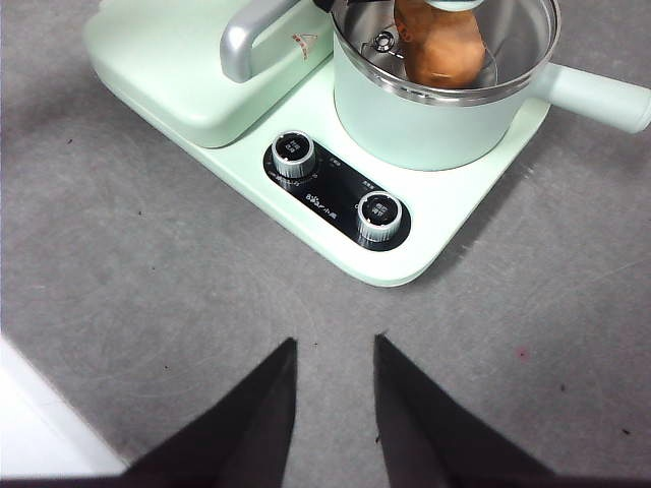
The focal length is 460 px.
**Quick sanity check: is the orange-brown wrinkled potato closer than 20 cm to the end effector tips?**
No

